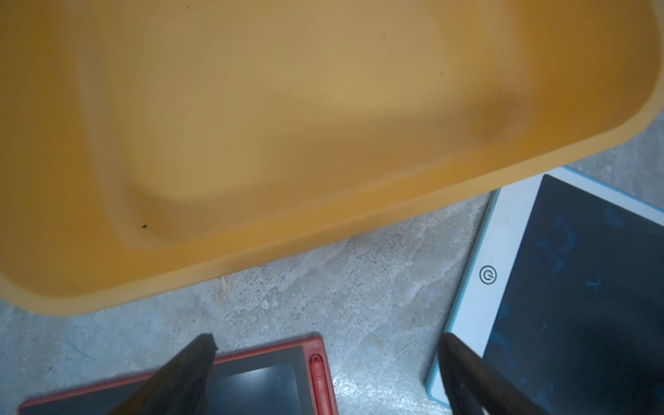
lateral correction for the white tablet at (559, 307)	right
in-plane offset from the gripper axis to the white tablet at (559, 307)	right 168 mm / down 47 mm
